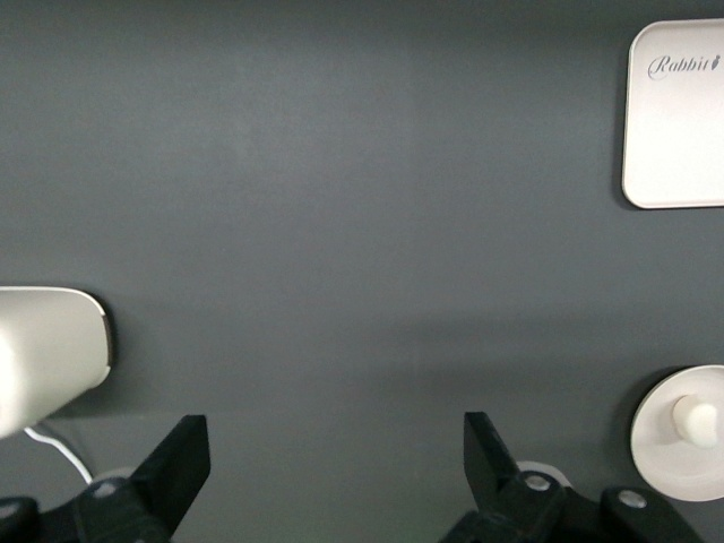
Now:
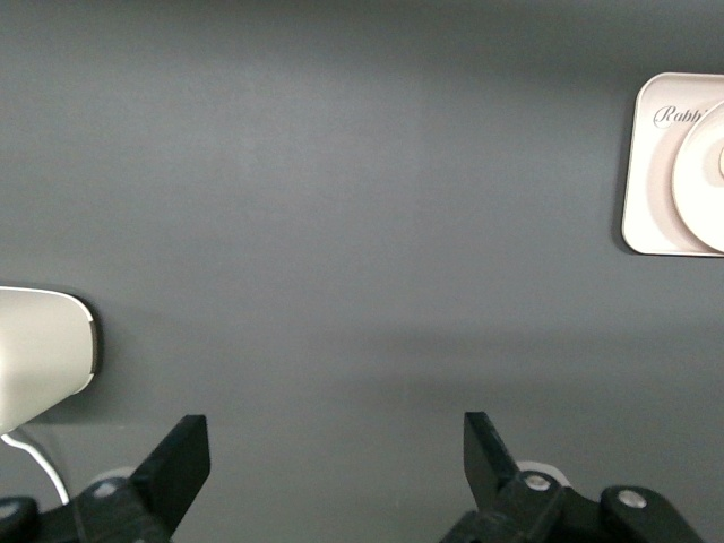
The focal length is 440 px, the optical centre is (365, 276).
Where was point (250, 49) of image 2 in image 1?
[237, 32]
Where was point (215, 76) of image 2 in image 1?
[204, 62]
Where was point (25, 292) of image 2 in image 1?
[36, 291]
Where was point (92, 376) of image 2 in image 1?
[108, 369]
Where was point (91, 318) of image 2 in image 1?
[103, 312]
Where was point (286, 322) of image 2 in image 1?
[294, 303]
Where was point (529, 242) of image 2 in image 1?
[530, 206]
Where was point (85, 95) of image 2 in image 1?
[78, 92]
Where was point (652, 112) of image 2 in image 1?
[646, 64]
